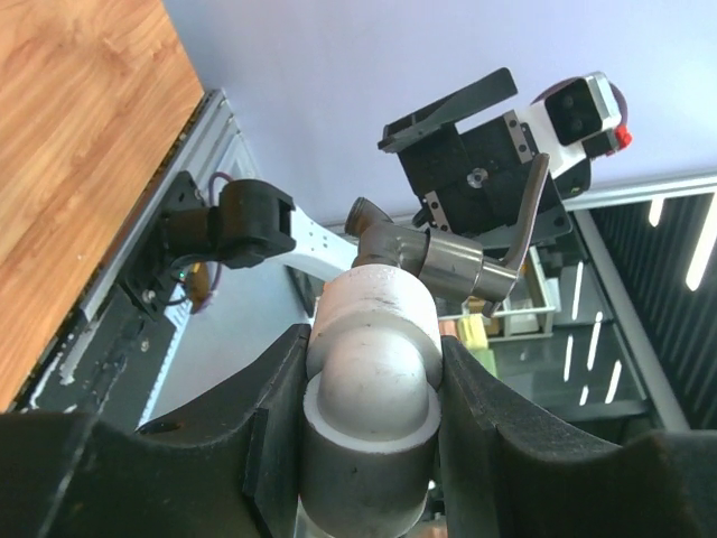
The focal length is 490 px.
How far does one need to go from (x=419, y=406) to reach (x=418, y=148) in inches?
11.66

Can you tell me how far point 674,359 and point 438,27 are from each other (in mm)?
4161

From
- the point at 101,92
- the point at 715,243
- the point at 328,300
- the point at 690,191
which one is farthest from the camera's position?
the point at 715,243

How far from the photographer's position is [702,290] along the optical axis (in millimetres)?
3368

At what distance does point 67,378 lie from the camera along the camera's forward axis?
401 mm

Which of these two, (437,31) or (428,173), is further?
(437,31)

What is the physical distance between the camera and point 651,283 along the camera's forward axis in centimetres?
407.0

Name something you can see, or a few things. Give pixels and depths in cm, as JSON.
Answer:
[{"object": "white fitting", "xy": [374, 364], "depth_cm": 10.7}]

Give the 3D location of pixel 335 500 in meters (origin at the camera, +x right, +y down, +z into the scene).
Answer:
(-0.005, 0.051, 0.106)

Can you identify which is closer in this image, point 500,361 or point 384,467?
point 384,467

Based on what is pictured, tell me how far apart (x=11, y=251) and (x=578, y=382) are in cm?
453.4

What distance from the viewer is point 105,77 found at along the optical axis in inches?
19.49

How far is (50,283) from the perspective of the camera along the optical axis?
396 millimetres

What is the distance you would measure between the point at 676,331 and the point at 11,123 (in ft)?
14.62

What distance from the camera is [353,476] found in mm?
103

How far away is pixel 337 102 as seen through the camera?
0.76 metres

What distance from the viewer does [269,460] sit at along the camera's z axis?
0.08m

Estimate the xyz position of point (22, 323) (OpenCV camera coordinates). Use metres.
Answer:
(-0.251, 0.041, 0.367)
